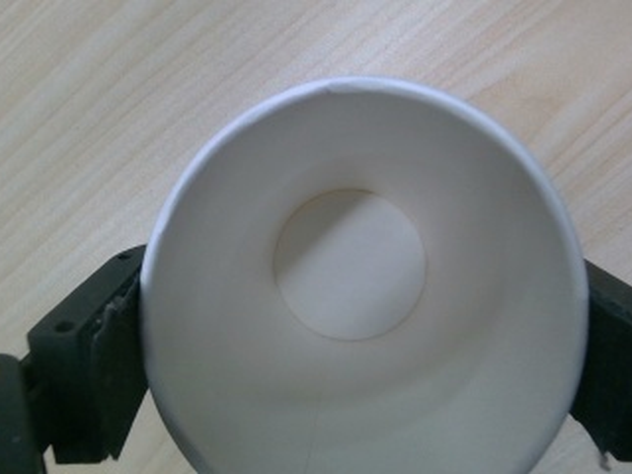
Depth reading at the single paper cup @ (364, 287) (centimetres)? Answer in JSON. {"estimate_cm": 15.7}
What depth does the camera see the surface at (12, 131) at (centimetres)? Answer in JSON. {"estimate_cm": 17.0}
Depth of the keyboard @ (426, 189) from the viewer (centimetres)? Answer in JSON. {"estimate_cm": null}
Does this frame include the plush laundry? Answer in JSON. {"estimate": false}
